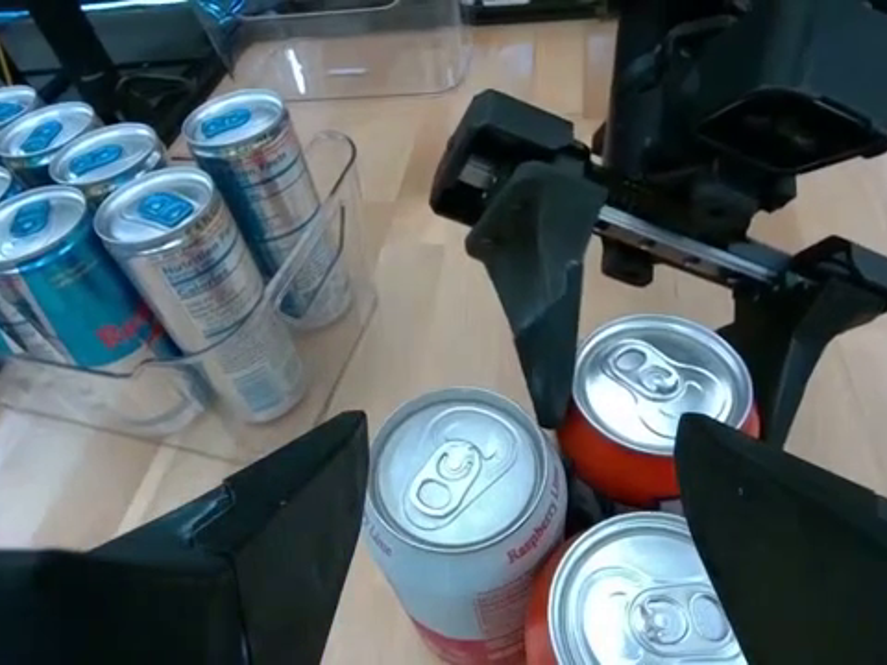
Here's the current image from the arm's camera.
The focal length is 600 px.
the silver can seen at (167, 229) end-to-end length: 14.0cm.
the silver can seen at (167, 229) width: 4.8cm.
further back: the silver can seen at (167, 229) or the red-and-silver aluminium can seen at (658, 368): The silver can.
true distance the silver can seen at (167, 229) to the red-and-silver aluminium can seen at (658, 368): 19.6cm.
